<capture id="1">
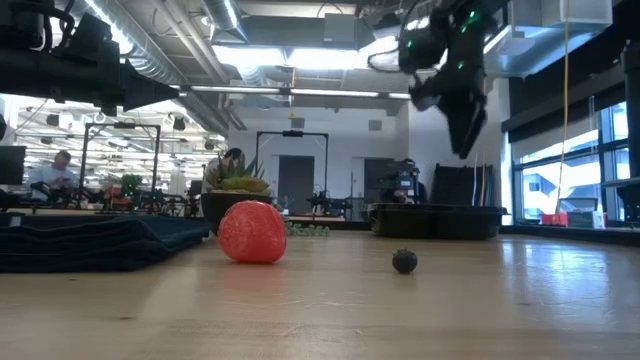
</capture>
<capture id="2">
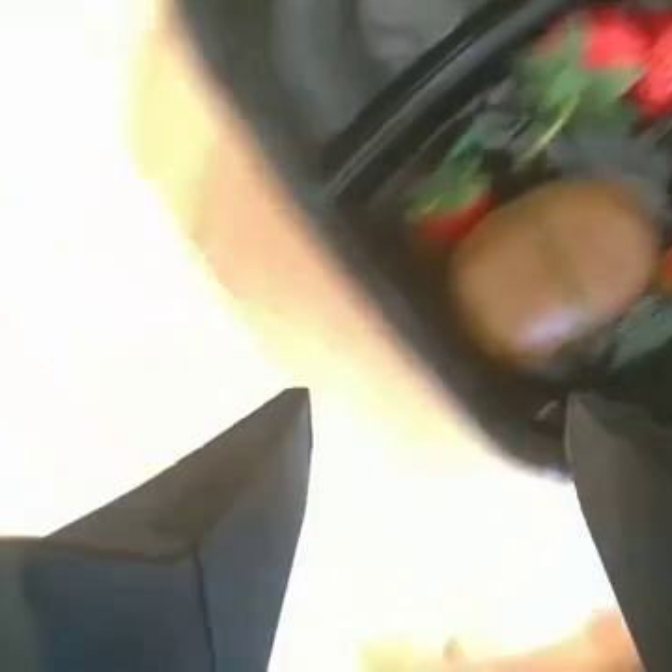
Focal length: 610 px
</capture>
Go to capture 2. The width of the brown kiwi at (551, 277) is 6.6 centimeters.
